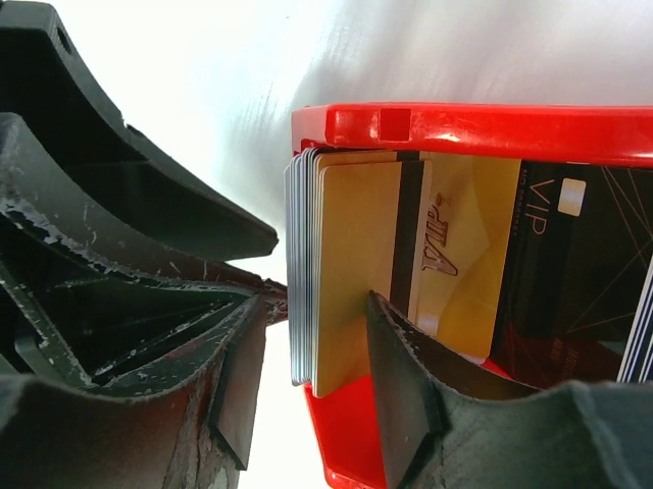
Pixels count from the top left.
> Where is the red bin at (480, 127) left-right relative to the gripper fingers, and how far? No need to be exact.
right 3 cm
> Camera-to-red bin at (480, 127) range? No need to be exact.
8 cm
> Need to know: does aligning with the cards at (352, 255) require a leftward move of the jaws? True or false?
false
> What's the distance to the cards at (352, 255) from the camera position? No need to be exact.
13 cm
